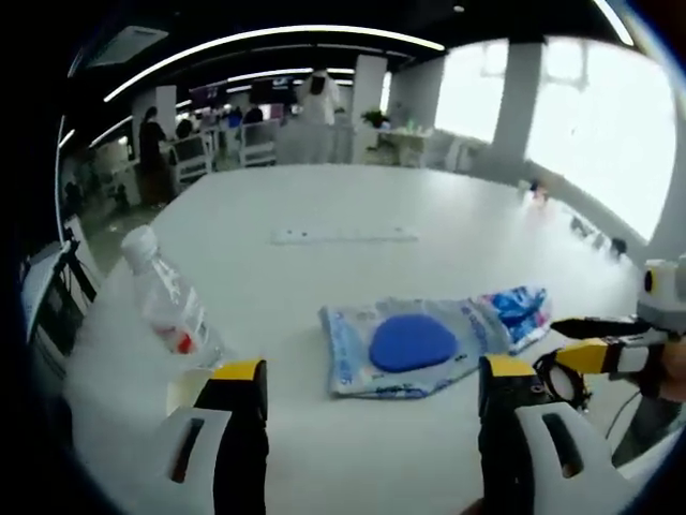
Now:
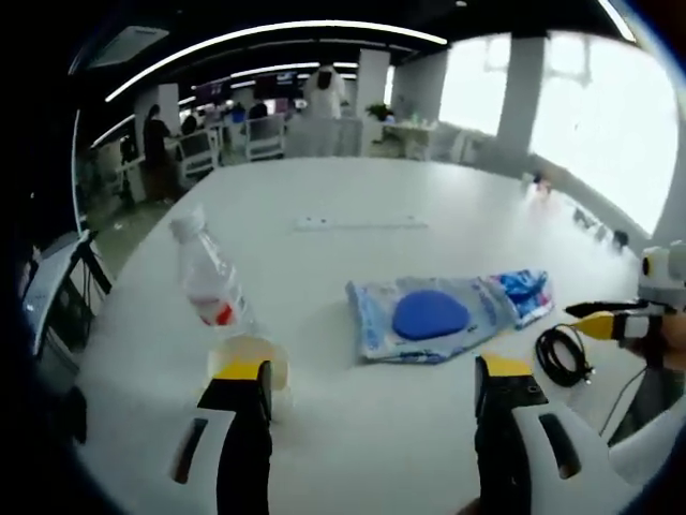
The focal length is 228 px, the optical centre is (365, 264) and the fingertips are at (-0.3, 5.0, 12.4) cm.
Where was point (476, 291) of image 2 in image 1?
[466, 314]
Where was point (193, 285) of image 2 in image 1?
[155, 311]
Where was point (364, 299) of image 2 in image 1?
[338, 327]
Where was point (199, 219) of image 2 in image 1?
[150, 244]
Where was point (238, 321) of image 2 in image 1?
[199, 349]
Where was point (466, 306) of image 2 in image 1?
[454, 332]
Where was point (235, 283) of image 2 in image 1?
[194, 310]
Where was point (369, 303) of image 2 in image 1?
[344, 330]
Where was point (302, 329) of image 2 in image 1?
[273, 357]
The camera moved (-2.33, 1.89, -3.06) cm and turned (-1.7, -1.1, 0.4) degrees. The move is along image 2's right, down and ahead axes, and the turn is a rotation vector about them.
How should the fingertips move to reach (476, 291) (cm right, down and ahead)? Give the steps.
In image 1: (466, 314)
Lens distortion: too large to triangulate
Depth ≈ 31.6 cm
Right of the camera ≈ 16.9 cm
Down from the camera ≈ 4.1 cm
From the fingertips = (right, down, depth) − fingertips = (16.9, 4.1, 31.6) − (-0.3, 5.0, 12.4) = (17.2, -0.9, 19.2) cm
Between the fingers? no
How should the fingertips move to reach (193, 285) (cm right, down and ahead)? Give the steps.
In image 1: (155, 311)
Lens distortion: too large to triangulate
Depth ≈ 15.4 cm
Right of the camera ≈ -14.8 cm
Down from the camera ≈ 1.8 cm
From the fingertips = (right, down, depth) − fingertips = (-14.8, 1.8, 15.4) − (-0.3, 5.0, 12.4) = (-14.5, -3.2, 3.0) cm
Between the fingers? no
